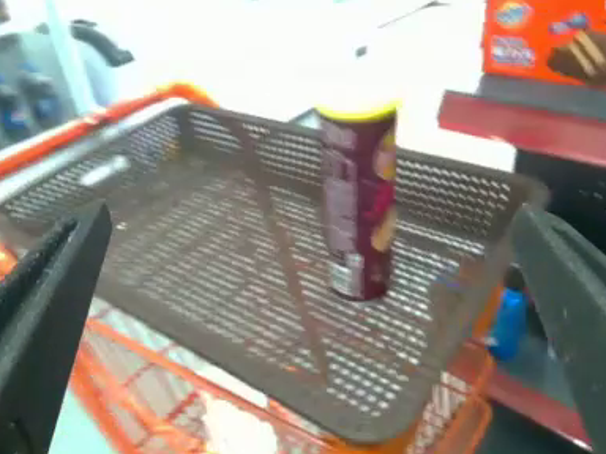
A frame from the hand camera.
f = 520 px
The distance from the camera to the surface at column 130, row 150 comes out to 751 mm.
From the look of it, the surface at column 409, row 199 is 622 mm from the camera.
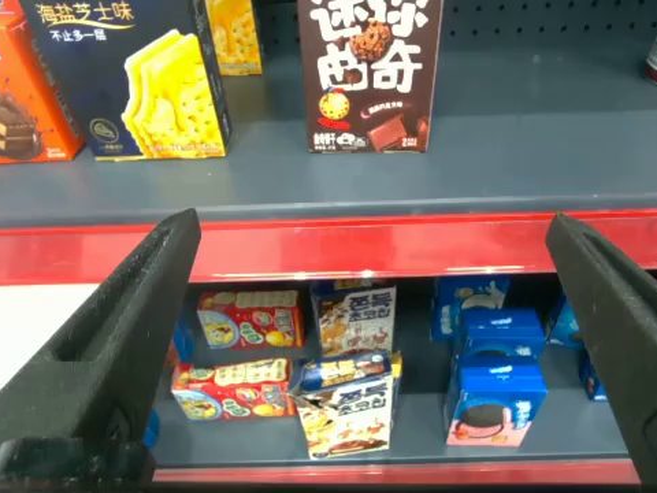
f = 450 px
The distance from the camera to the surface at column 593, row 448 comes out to 589 mm.
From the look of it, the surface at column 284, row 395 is 572 mm from the camera.
